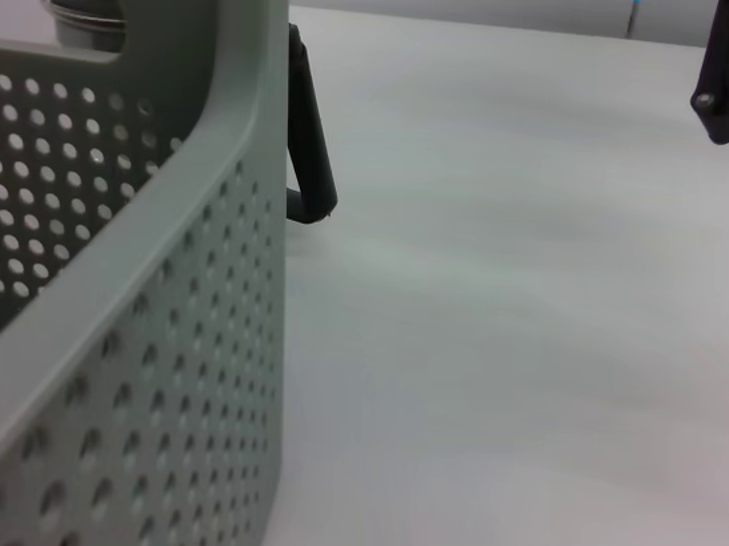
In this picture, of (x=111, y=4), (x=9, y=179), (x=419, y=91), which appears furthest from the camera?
(x=419, y=91)

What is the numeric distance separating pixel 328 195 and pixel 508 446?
0.15m

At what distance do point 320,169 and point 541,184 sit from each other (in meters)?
0.16

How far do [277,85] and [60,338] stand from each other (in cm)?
10.3

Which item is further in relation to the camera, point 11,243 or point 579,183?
point 579,183

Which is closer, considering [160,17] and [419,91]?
[160,17]

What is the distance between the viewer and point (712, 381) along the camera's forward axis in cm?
33.6

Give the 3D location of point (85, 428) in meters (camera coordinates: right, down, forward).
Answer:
(-0.039, 0.022, 0.114)

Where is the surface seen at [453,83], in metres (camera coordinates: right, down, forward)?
(0.065, -0.140, 0.602)

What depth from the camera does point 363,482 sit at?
0.919 feet

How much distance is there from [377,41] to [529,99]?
6.10 inches

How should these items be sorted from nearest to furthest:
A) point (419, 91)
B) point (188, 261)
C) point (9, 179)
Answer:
point (188, 261) < point (9, 179) < point (419, 91)

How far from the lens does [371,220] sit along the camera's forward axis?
431mm

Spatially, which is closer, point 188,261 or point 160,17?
point 188,261

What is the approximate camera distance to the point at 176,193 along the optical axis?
12.4cm

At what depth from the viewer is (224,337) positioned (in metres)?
0.17

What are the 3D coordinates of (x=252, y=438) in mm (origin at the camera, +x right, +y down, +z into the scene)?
(-30, 44, 215)

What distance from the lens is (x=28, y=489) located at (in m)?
0.10

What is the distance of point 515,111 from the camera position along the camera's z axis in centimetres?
56.4

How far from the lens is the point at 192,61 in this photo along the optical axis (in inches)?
9.32

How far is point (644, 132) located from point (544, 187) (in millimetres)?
114

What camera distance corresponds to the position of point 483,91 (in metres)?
0.59

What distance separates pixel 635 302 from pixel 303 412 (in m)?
0.17
